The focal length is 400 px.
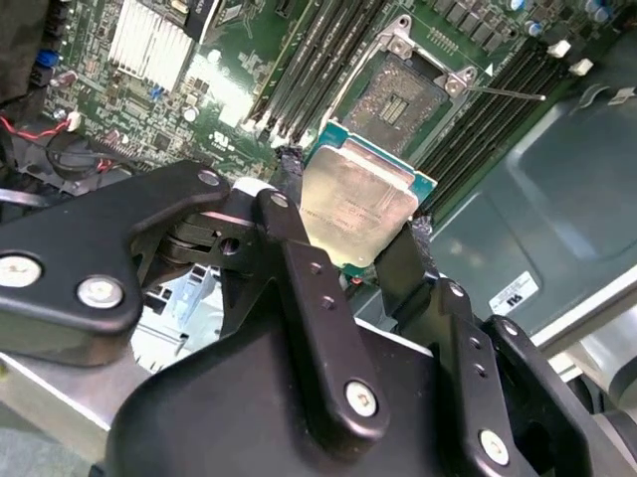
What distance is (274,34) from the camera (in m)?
0.252

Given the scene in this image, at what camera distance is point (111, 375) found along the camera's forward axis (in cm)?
6.2

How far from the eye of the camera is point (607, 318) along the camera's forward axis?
17.7 cm

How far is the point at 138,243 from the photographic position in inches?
3.10

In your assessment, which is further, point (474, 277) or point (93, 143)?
point (93, 143)

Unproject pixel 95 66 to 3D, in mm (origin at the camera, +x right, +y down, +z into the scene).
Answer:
(-152, -117, 268)

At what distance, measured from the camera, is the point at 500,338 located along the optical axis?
0.108m

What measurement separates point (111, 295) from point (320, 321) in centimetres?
3.5

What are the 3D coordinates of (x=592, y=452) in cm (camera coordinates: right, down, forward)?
(5.6, 4.4, 8.0)

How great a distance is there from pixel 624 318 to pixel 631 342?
0.063 feet

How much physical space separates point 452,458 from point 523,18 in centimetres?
26.7

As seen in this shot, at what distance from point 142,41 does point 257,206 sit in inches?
8.15

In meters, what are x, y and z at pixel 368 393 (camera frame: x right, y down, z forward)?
(0.008, 0.025, 0.064)

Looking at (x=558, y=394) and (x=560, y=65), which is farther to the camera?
(x=560, y=65)

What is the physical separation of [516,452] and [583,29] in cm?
27.4

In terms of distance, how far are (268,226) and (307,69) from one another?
19.5 cm

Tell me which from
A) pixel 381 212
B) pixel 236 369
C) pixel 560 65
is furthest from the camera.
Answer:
pixel 560 65

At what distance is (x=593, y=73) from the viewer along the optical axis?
251mm

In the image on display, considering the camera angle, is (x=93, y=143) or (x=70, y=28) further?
(x=93, y=143)

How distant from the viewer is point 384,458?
0.063 m

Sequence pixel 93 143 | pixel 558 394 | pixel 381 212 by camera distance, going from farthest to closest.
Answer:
pixel 93 143 > pixel 381 212 > pixel 558 394

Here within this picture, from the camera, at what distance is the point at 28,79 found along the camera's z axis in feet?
0.815

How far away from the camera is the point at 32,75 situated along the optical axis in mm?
264
